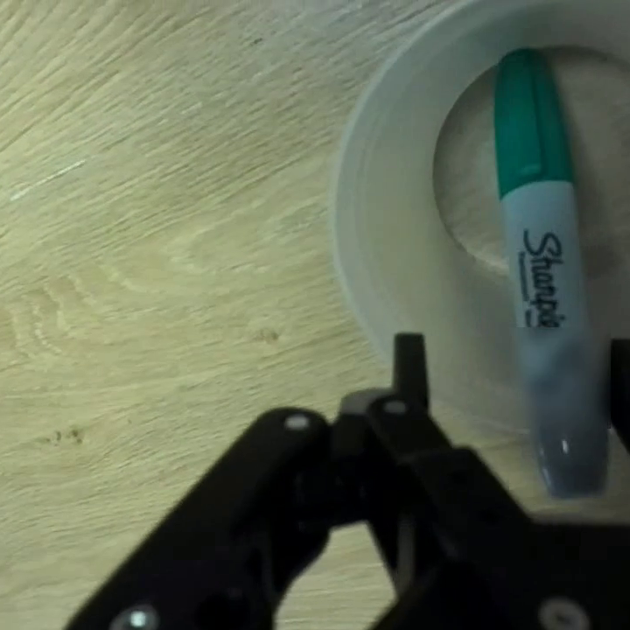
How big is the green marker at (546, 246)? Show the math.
Physical span ~ 13.7 cm
Opposite edges: (518, 50), (582, 496)
Apparent span = sqrt((582 - 518)**2 + (496 - 50)**2) = 451 px
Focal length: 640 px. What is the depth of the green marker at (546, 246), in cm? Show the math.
Distance from the camera = focal length * physical span / apparent span = 640 * 13.7 / 451 = 19.4 cm
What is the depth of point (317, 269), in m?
0.259
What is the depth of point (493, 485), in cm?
9.4
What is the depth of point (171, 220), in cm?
26.4
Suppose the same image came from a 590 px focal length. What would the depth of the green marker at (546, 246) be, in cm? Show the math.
Distance from the camera = focal length * physical span / apparent span = 590 * 13.7 / 451 = 17.9 cm
